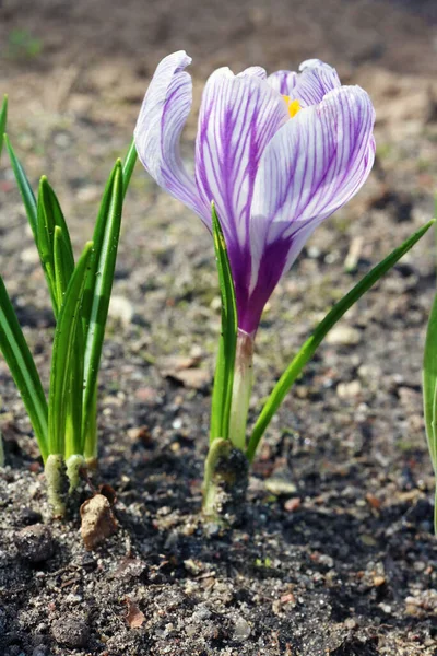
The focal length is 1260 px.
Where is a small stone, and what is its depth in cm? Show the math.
Pixel: (96, 520)
Opposite edges: (93, 548), (99, 494)
Span in pixels = √((99 − 93)² + (548 − 494)²) = 54 px
Actual span ≈ 1.0 cm
Depth = focal length × actual span / span in pixels = 1260 × 1.0 / 54 = 23.3 cm
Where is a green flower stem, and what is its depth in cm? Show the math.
Pixel: (241, 389)
Opposite edges: (237, 447), (246, 332)
Span in pixels = √((246 − 237)² + (447 − 332)²) = 115 px
Actual span ≈ 2.2 cm
Depth = focal length × actual span / span in pixels = 1260 × 2.2 / 115 = 24.1 cm
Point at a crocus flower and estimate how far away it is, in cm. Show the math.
Pixel: (259, 161)
Opposite edges: (182, 51), (303, 244)
Span in pixels = √((303 − 182)² + (244 − 51)²) = 228 px
Actual span ≈ 3.9 cm
Depth = focal length × actual span / span in pixels = 1260 × 3.9 / 228 = 21.6 cm
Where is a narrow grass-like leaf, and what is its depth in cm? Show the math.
Pixel: (101, 288)
Opposite edges: (83, 434), (118, 161)
Span in pixels = √((118 − 83)² + (434 − 161)²) = 275 px
Actual span ≈ 5.1 cm
Depth = focal length × actual span / span in pixels = 1260 × 5.1 / 275 = 23.4 cm
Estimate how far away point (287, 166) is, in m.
0.214
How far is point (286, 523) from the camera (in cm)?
27.3
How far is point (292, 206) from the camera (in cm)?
21.9
